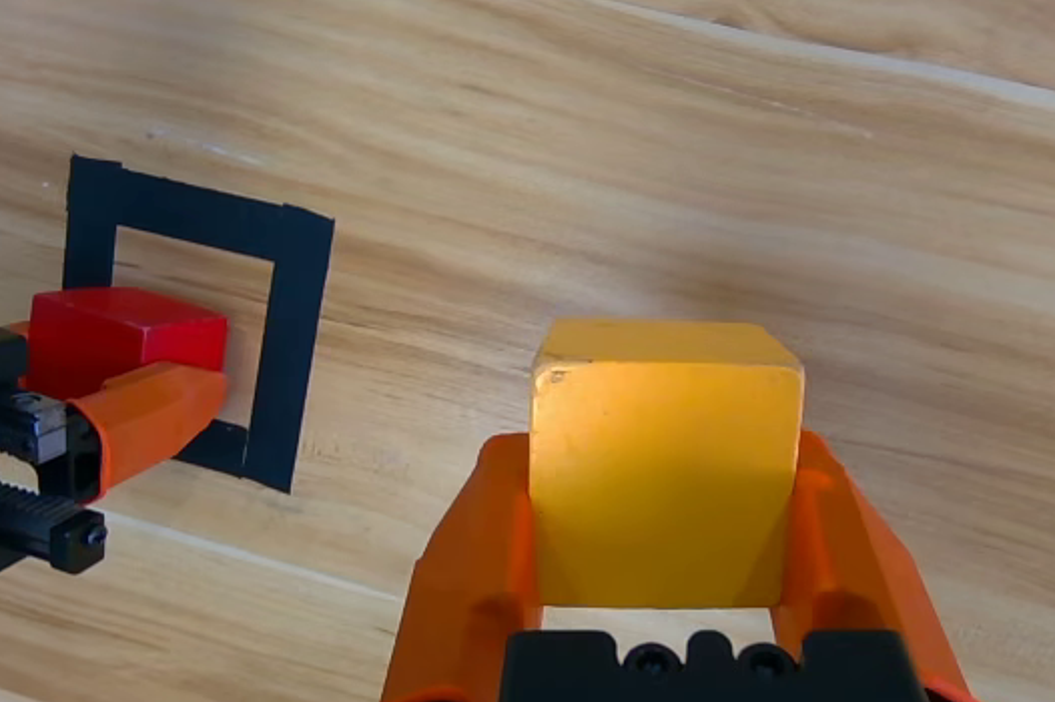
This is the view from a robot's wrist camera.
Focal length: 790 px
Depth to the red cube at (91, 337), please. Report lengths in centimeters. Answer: 24.2 cm
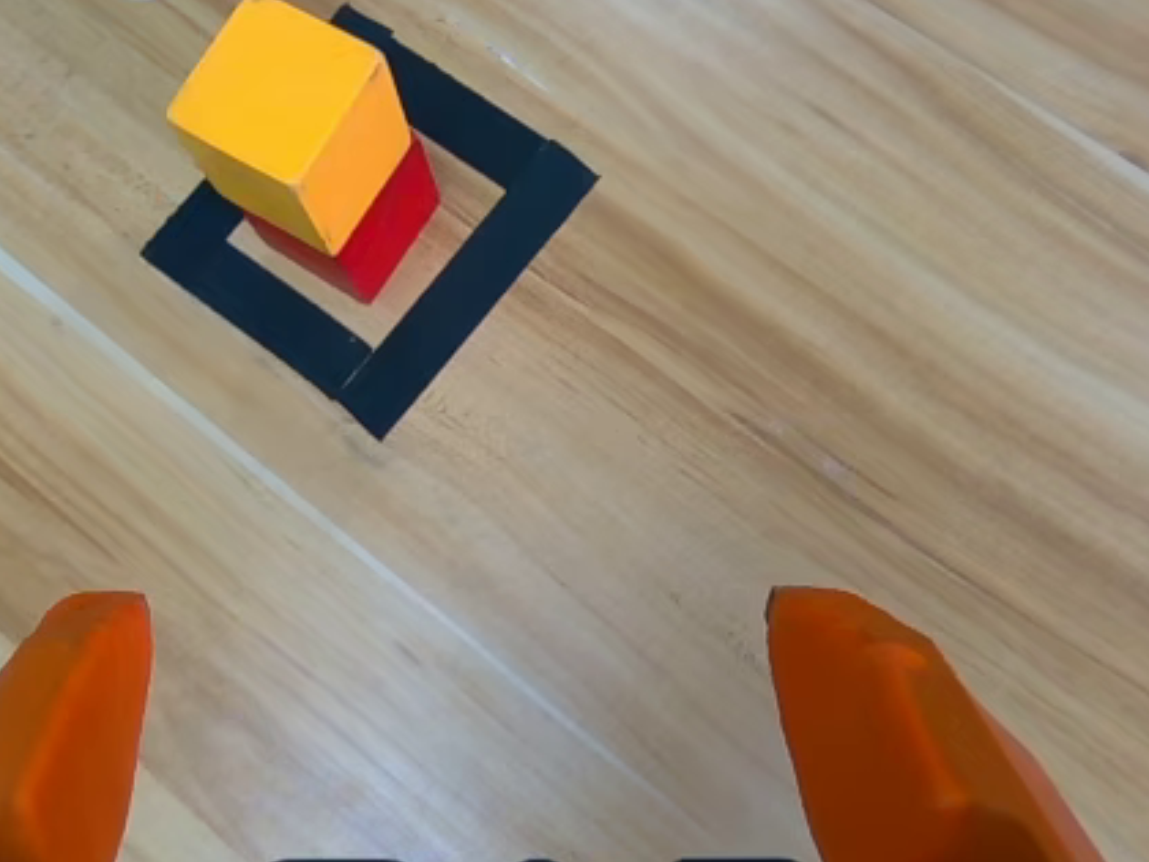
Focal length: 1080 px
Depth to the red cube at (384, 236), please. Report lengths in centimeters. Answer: 30.1 cm
